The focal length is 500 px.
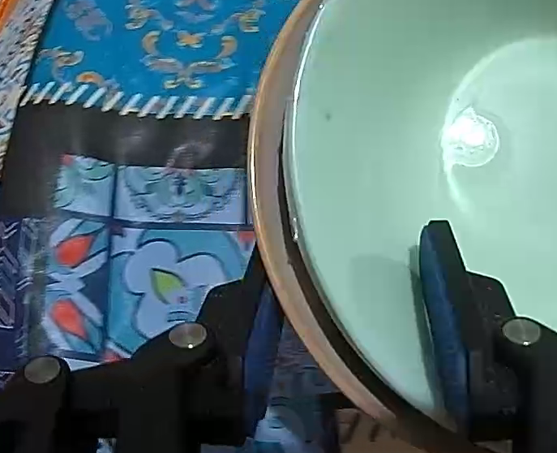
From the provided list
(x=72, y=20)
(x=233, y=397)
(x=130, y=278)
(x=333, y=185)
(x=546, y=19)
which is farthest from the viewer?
(x=72, y=20)

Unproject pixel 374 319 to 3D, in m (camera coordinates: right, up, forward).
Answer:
(0.019, -0.019, 0.099)

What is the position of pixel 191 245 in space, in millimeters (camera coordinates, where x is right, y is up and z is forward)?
(-40, -10, 231)

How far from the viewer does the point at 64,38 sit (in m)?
0.254

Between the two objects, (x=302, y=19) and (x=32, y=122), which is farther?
(x=32, y=122)

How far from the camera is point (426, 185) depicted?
13.3 centimetres

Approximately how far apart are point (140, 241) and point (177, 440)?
174mm

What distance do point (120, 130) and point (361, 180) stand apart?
0.168 meters

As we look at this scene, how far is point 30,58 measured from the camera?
0.254m

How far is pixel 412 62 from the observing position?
123mm

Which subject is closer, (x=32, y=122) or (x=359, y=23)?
(x=359, y=23)

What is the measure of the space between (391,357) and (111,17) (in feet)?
0.828

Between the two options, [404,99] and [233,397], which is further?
[404,99]

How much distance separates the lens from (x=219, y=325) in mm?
93

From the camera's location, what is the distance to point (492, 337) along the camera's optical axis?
80mm

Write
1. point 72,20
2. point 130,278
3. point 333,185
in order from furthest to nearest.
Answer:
point 72,20, point 130,278, point 333,185

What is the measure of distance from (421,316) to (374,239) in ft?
0.067

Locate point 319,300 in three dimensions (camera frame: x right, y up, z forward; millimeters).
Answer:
(8, -15, 100)

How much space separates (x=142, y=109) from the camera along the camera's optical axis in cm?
24.8

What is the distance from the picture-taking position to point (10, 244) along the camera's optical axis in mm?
217

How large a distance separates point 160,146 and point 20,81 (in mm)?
97

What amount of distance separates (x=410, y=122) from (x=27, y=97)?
21.2 cm

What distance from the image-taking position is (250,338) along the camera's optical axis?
89 millimetres
